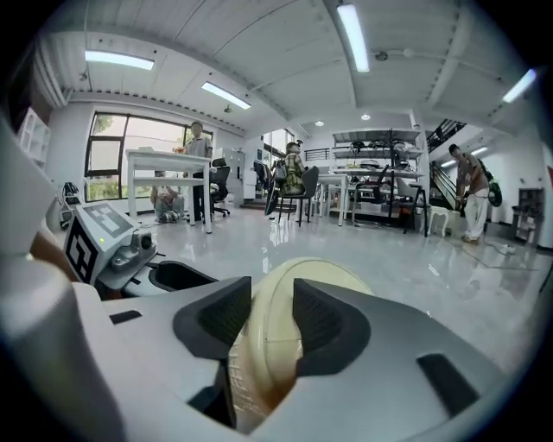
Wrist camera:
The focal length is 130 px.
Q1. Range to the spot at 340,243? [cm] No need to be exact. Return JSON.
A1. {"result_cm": 111}

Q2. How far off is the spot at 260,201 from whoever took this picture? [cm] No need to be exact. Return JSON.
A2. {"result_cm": 431}

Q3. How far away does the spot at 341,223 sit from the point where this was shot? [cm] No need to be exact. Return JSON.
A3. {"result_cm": 179}

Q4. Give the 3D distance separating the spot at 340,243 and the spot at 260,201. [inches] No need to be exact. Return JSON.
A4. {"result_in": 136}

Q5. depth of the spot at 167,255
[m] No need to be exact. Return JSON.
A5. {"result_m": 0.77}

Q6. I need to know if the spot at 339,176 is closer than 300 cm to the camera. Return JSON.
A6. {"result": true}

